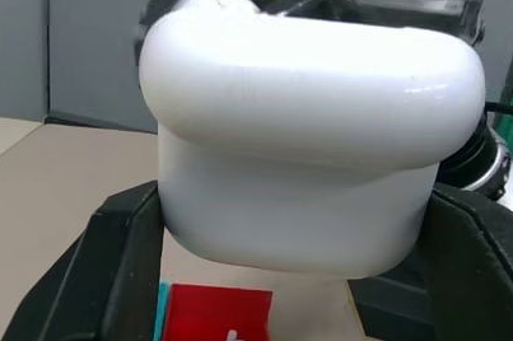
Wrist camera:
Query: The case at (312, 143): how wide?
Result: 4.8 cm
